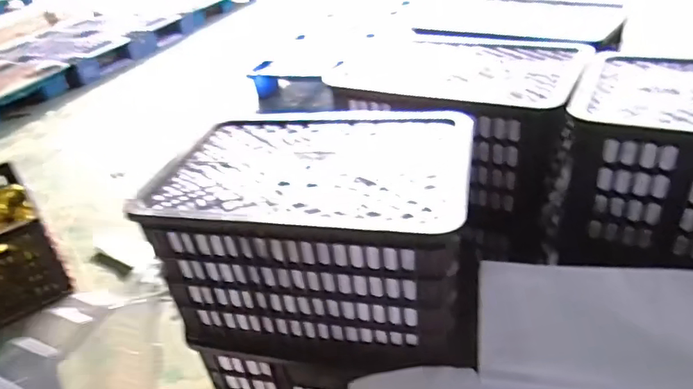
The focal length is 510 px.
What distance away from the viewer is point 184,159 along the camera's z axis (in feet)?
2.910

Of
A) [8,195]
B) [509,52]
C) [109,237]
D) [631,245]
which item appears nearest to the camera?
[631,245]

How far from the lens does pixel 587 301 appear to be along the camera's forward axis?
2.807ft

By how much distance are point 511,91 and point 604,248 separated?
0.346 metres

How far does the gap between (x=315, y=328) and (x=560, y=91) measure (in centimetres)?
62.0

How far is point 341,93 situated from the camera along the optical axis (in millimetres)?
1191

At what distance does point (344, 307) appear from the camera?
0.773 metres

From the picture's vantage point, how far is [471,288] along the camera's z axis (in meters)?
0.812

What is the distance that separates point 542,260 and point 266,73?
1.854 m

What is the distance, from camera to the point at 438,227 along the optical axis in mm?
642

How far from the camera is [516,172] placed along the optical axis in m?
1.016

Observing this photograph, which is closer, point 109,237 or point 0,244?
point 0,244

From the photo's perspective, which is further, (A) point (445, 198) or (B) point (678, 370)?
(B) point (678, 370)

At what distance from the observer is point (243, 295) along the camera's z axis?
2.624 feet

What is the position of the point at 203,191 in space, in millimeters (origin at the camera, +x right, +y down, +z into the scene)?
(-225, -4, 790)

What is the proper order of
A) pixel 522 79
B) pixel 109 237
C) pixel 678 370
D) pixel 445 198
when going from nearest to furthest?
pixel 445 198 < pixel 678 370 < pixel 522 79 < pixel 109 237

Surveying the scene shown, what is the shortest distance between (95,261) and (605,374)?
144.1cm

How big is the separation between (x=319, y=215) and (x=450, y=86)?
0.525m

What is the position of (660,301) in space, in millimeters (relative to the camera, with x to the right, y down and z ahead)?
(501, 171, 818)

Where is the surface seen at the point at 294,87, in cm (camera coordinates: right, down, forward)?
(-28.9, -59.1, 281.7)

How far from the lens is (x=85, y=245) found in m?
1.794

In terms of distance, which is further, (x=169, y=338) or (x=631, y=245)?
(x=169, y=338)

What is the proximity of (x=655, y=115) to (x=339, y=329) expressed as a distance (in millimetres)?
616
